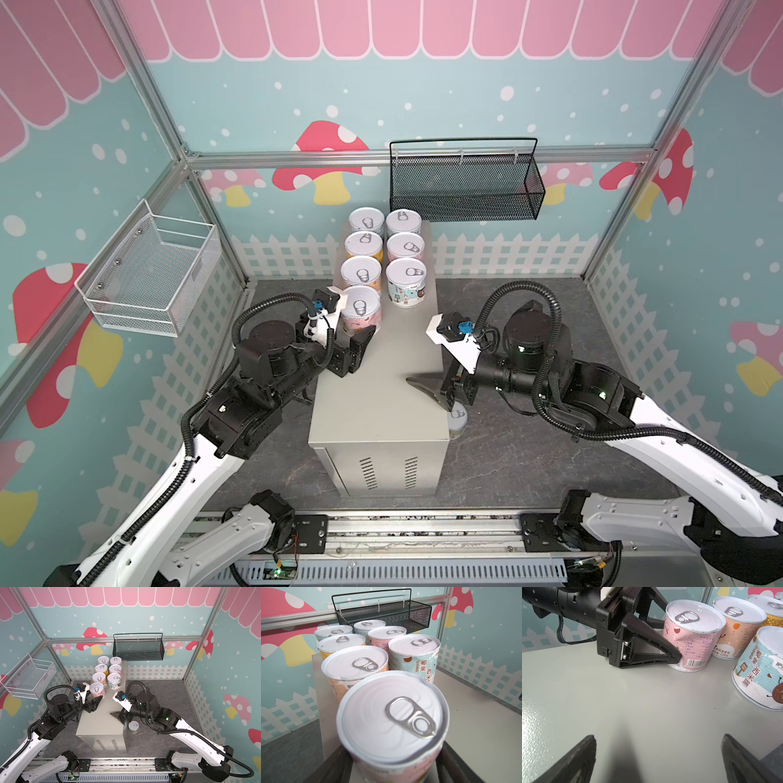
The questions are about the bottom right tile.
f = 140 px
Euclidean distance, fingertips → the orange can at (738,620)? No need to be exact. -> ~17 centimeters
